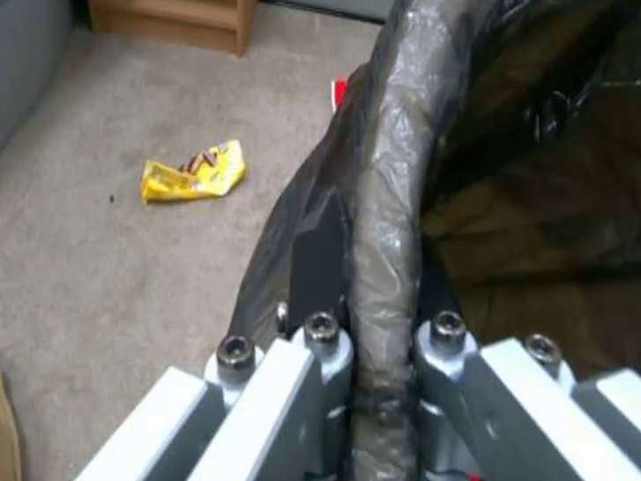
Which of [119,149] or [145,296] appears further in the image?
[119,149]

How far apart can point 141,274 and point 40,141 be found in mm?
343

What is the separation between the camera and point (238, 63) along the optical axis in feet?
3.49

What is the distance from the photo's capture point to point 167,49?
1.06 meters

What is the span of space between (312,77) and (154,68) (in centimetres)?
38.0

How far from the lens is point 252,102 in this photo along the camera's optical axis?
97.2 cm

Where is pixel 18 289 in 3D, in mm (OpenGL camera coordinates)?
(-437, -52, -608)

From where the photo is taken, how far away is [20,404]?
0.52 m

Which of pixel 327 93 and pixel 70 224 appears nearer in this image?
pixel 70 224

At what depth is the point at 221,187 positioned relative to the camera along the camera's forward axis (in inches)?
30.61

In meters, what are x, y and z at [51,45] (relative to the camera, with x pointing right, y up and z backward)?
(-0.585, 0.318, -0.907)

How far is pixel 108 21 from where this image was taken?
1.06m

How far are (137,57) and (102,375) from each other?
67.5 centimetres

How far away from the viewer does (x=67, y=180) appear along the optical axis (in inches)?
29.46

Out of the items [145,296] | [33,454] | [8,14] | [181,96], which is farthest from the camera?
[181,96]

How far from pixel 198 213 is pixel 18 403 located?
33.5 centimetres

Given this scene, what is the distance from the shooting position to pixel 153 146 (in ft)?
2.75

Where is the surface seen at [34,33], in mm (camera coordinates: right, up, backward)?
(-574, 312, -837)

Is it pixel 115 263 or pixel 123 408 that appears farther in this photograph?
pixel 115 263

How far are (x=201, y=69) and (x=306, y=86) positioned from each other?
0.839 feet

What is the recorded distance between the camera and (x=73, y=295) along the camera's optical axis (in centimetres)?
61.5

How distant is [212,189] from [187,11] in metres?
0.48

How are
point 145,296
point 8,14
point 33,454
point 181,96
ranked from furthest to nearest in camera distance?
point 181,96 > point 8,14 > point 145,296 > point 33,454
